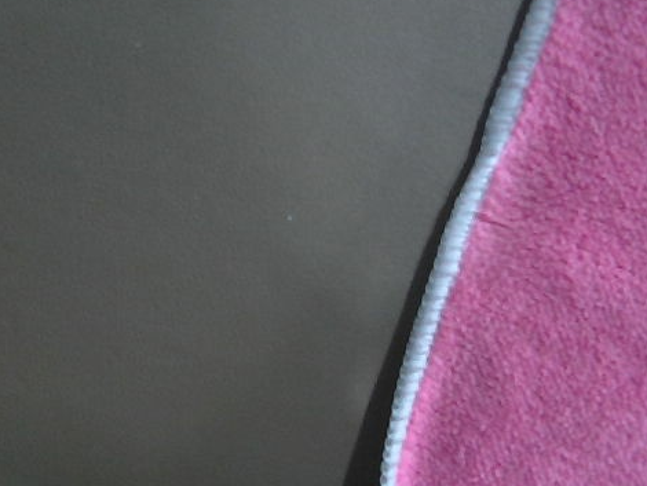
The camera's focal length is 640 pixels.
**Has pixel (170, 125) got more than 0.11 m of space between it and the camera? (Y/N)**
Y

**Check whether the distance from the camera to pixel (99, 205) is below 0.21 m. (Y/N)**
Y

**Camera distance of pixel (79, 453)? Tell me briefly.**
Roughly 0.159 m from the viewpoint.

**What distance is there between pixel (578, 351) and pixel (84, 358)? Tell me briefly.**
That's roughly 0.124 m.

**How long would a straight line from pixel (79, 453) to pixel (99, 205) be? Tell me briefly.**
Somewhere around 0.062 m.

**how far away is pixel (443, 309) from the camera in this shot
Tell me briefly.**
Maybe 0.160 m.

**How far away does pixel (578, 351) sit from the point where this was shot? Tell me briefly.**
0.161 m or so.

